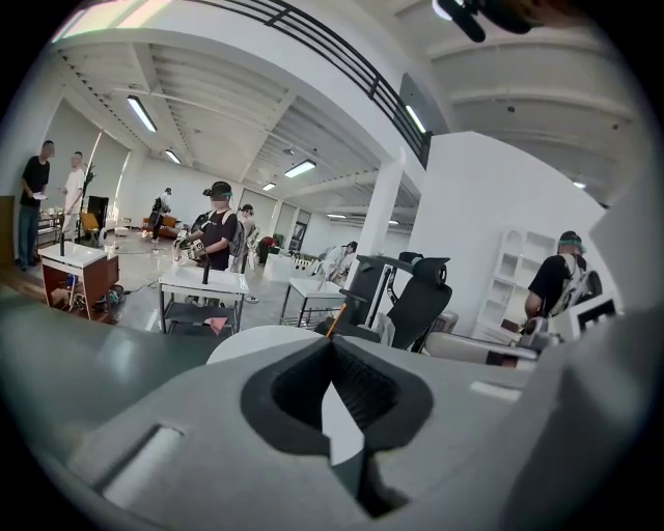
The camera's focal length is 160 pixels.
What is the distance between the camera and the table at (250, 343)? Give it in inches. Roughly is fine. 18 inches
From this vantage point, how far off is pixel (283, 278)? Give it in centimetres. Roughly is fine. 419 centimetres
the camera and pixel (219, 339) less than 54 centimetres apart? No
